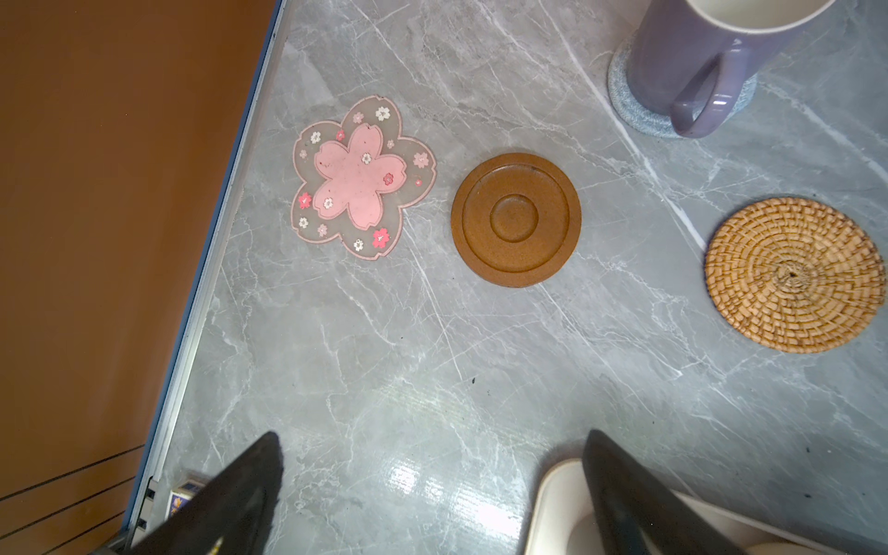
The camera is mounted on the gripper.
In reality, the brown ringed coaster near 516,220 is 10.8 cm wide.
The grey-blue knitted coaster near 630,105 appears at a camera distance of 26.4 cm.
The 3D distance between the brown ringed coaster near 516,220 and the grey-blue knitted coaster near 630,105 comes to 13.1 cm.
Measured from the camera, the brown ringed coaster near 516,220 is 27.1 cm away.
